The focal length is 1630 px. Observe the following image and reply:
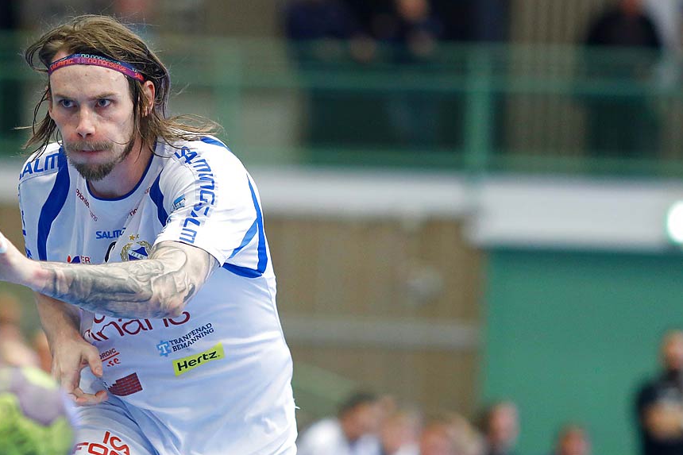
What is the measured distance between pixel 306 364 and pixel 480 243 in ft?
7.57

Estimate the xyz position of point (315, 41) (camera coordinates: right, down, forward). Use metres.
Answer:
(-0.28, -2.04, 17.92)

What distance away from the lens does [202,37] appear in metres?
21.4

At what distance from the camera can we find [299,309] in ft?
58.3

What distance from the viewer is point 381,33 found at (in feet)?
66.3

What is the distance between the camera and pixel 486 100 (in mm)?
17778

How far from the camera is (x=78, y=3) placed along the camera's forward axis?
68.5 ft

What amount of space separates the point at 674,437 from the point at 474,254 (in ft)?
13.4

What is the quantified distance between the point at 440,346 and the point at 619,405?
2.01m

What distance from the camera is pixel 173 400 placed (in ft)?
16.5

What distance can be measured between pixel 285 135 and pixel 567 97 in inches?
121

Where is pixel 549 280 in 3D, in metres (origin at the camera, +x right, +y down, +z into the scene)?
(2.25, 0.57, 18.00)

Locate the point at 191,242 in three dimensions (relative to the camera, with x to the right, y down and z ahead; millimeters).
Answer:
(-429, 43, 4647)

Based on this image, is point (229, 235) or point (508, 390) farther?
point (508, 390)

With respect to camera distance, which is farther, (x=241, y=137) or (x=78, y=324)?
(x=241, y=137)

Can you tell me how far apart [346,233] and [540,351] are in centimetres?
248

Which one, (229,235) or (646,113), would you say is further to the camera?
(646,113)

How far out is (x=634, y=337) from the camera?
17953 mm

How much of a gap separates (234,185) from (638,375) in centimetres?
1363

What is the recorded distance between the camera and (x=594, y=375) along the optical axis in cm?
1797

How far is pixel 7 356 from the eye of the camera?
9.21 metres
